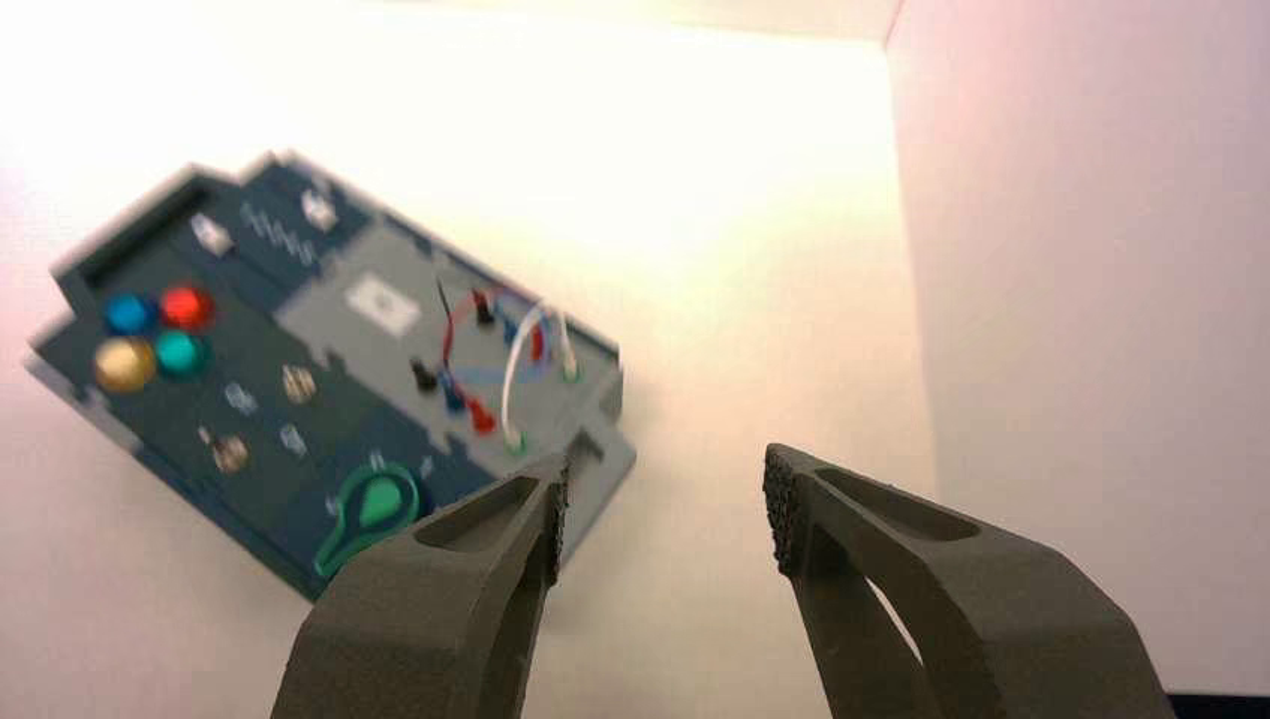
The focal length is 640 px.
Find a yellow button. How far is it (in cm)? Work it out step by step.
Location: (123, 366)
Edge pixels: (125, 339), (125, 393)
Apparent span = 393 - 339 = 54 px
Physical span ≈ 3.4 cm
Distance = focal length × physical span / apparent span = 640 × 3.4 / 54 = 40.3 cm
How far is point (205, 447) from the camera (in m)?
0.37
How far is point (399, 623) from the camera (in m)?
0.07
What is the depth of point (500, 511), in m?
0.10
